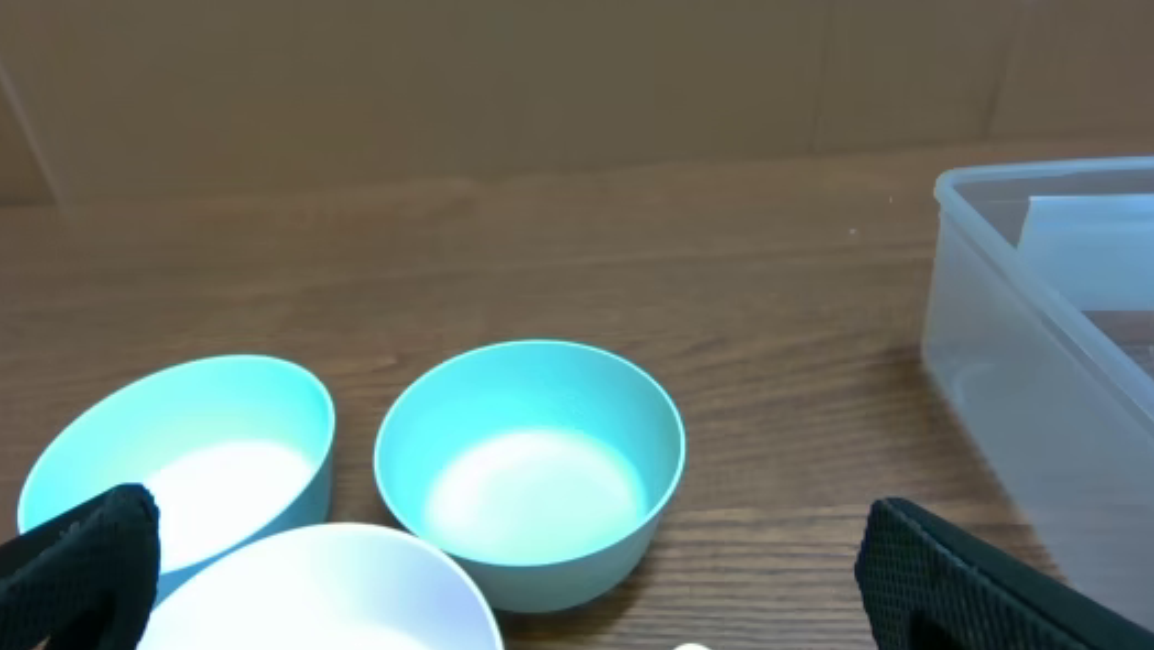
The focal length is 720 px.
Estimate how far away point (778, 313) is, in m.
0.413
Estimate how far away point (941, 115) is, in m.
0.586
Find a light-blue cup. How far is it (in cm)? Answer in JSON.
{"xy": [529, 441], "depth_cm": 33.2}
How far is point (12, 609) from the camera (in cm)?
6.8
